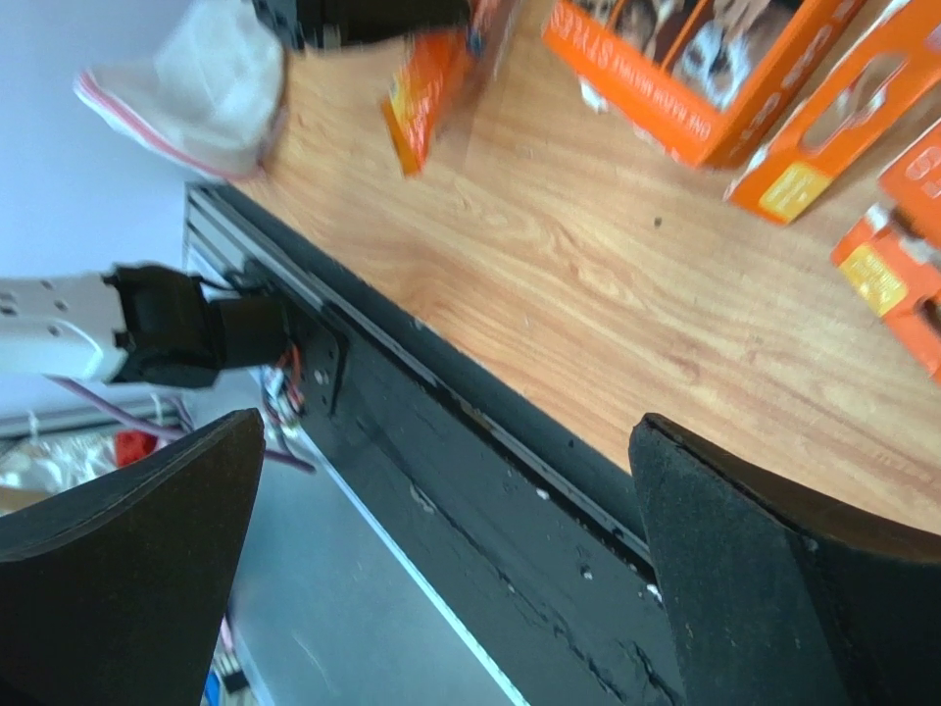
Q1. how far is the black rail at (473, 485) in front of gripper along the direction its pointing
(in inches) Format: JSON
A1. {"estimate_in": 3.7}

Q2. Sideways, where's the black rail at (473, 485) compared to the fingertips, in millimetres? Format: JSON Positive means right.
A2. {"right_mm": 18}

